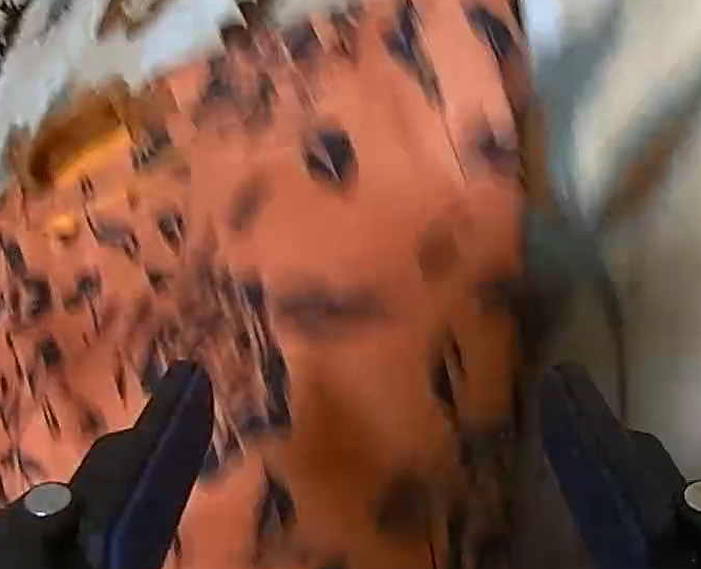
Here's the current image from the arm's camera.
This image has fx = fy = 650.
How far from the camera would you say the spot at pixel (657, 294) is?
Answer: Around 149 millimeters.
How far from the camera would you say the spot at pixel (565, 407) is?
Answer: Around 97 millimeters.
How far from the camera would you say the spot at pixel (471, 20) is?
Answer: Around 185 millimeters.
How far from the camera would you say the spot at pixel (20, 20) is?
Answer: Around 554 millimeters.
